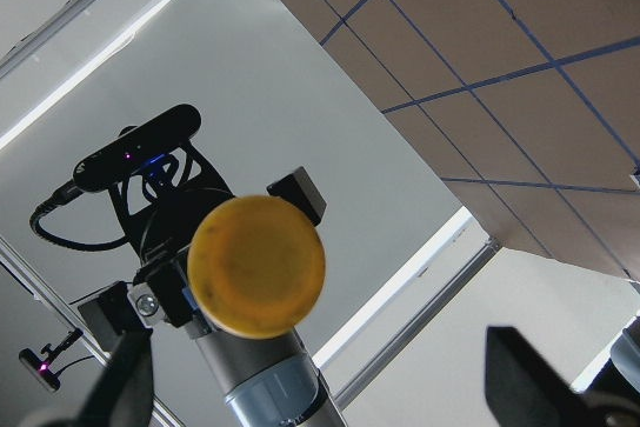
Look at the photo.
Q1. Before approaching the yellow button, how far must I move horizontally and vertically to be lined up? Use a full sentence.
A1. In its own frame, the gripper should go toward the yellow button by 1.7 cm to the left and 2.9 cm up.

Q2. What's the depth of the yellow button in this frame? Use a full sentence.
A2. The yellow button appears at a camera distance of 15.2 cm.

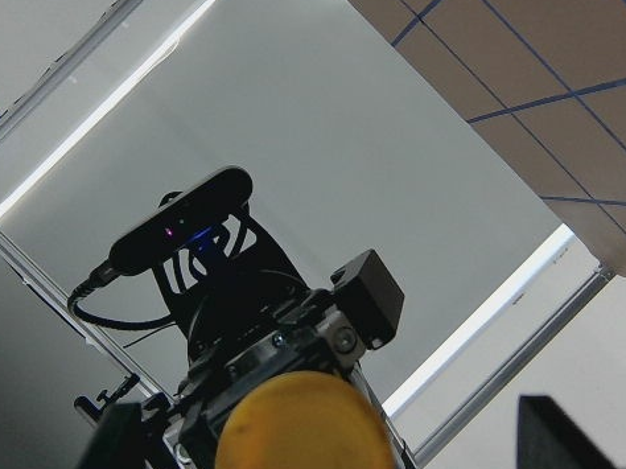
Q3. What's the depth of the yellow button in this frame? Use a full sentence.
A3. The yellow button appears at a camera distance of 12.9 cm.

